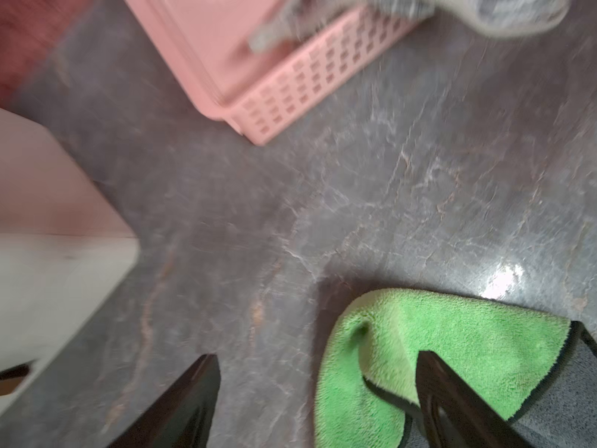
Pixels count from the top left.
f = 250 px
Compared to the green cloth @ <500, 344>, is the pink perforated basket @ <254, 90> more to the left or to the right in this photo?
left
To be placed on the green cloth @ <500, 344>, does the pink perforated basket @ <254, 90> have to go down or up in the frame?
down
